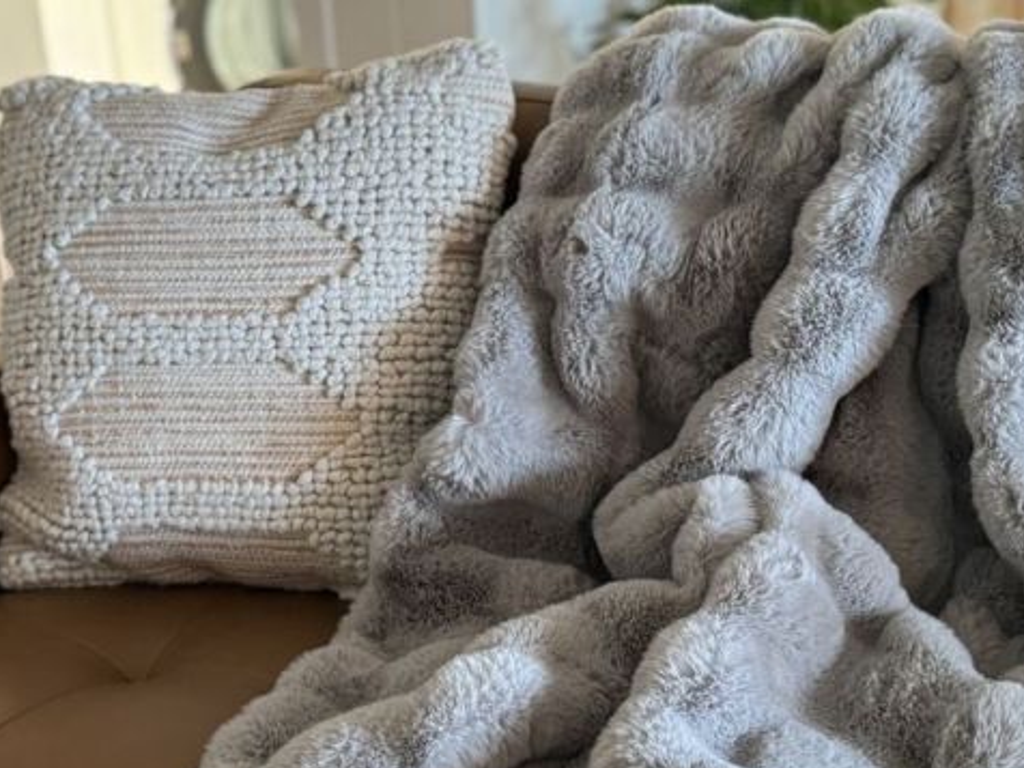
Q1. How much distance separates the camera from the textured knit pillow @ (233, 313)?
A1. ~182cm.

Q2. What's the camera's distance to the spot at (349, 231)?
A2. ~182cm.

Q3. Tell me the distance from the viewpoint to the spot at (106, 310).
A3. ~184cm.

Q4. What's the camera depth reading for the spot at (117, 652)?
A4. ~181cm.

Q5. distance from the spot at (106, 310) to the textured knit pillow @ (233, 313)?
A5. ~11cm.

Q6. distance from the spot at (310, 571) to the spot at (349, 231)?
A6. ~28cm.

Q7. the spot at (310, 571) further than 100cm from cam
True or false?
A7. True.

